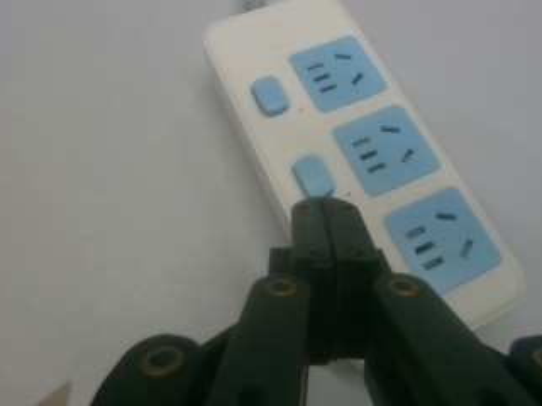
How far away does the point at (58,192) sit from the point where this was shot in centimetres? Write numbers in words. Seventeen centimetres.
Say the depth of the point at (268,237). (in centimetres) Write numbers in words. Sixteen centimetres.
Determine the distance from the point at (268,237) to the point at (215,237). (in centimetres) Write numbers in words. Two centimetres.
